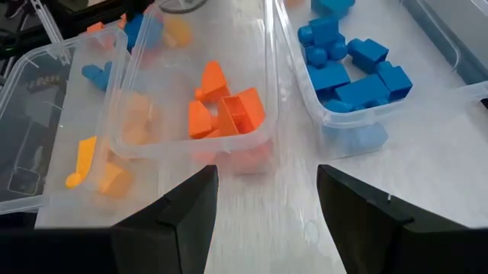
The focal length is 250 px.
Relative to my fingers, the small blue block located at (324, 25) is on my right.
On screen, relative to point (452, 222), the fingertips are higher.
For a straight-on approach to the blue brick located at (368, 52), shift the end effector 0.183 meters to the right and 0.043 meters up.
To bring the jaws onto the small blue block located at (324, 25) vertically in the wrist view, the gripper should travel 0.081 meters up.
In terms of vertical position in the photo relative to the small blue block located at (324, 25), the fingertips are further down.
